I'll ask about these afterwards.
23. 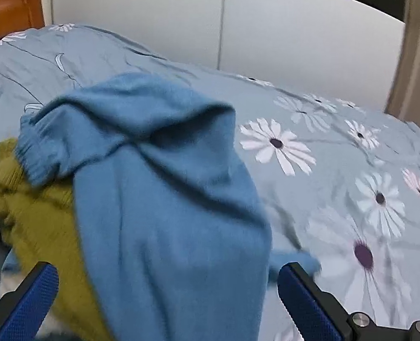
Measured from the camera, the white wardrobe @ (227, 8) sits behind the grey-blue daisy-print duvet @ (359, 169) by fifty-four centimetres.
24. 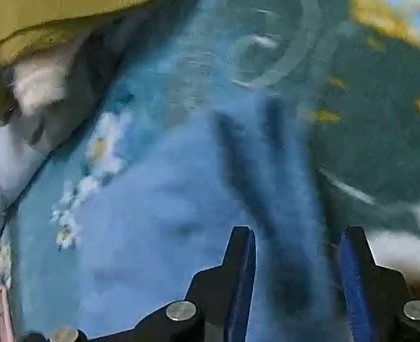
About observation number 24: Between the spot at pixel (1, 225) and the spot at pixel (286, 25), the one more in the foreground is the spot at pixel (286, 25).
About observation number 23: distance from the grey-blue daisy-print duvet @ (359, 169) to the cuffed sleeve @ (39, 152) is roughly sixty-five centimetres
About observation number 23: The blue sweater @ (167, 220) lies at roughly twenty-one centimetres from the camera.
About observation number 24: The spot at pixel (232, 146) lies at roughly nineteen centimetres from the camera.
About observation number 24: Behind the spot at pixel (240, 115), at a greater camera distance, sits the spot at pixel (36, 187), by thirty-four centimetres.
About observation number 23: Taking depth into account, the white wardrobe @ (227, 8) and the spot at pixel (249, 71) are thirty-five centimetres apart.
